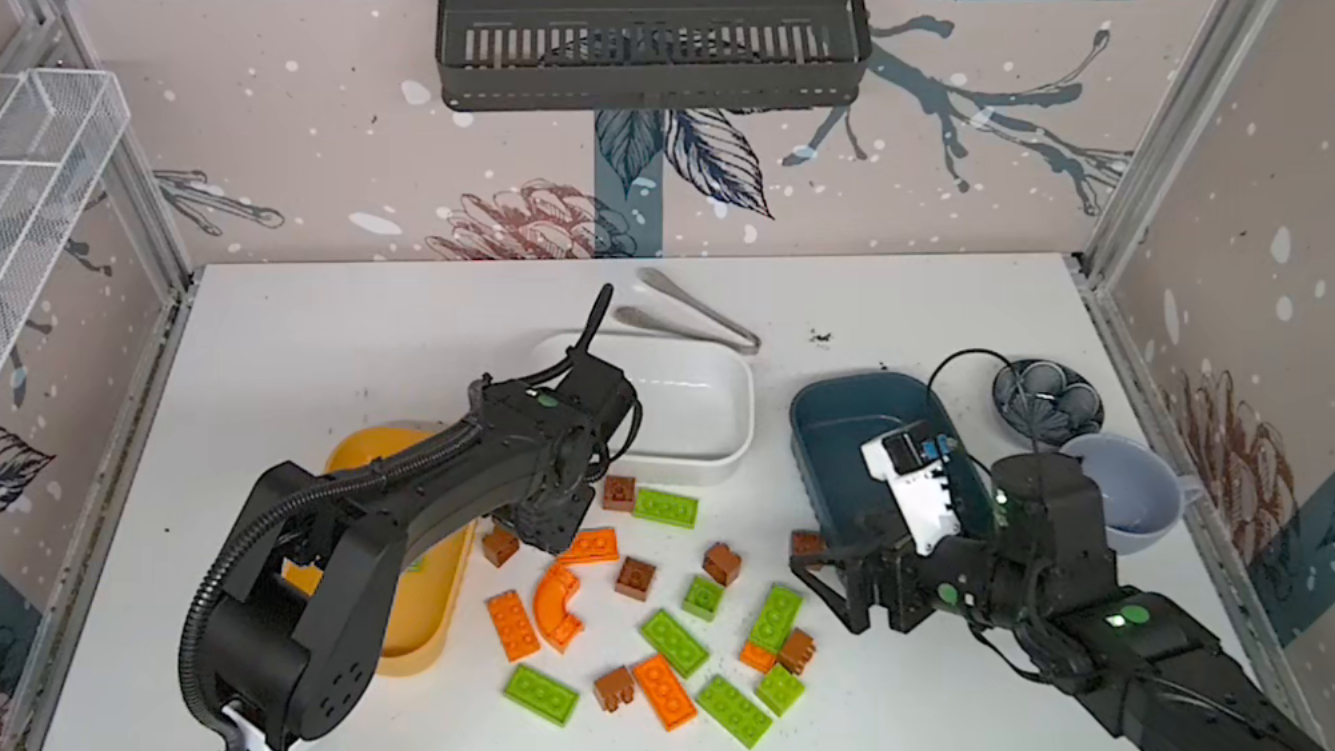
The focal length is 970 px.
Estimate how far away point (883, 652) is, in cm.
91.4
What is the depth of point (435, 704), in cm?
88.5
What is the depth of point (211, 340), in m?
1.186
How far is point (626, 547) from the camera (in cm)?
98.7
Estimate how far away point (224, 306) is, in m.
1.232
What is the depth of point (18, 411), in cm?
97.1
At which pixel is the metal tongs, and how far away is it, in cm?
(679, 310), 121.4 cm
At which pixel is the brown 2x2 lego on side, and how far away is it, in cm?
(719, 563), 95.1 cm
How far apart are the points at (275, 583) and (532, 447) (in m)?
0.196
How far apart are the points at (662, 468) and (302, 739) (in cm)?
53.5
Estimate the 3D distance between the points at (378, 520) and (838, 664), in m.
0.546
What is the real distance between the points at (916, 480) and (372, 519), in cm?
41.4
